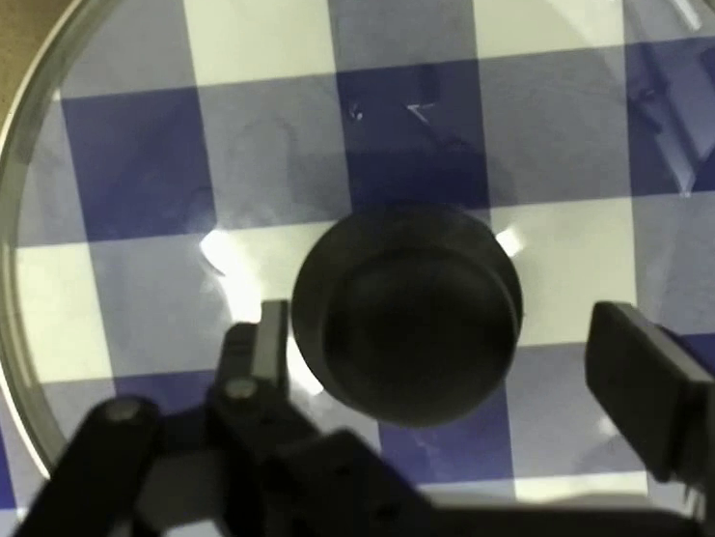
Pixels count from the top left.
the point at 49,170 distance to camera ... 8.1 in
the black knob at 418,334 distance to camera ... 6.8 in
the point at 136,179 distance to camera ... 8.3 in
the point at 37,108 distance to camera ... 7.9 in
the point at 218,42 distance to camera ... 8.0 in
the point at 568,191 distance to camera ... 8.5 in
